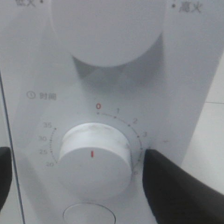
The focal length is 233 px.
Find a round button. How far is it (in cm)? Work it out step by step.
Pixel: (89, 215)
Endpoints: (63, 213), (113, 213)
Apparent size = 113 - 63 = 50 px
Physical size ≈ 3.2 cm
Depth = focal length × physical size / apparent size = 233 × 3.2 / 50 = 14.9 cm
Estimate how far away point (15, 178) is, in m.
0.138
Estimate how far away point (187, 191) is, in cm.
8.1
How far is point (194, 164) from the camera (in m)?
0.255
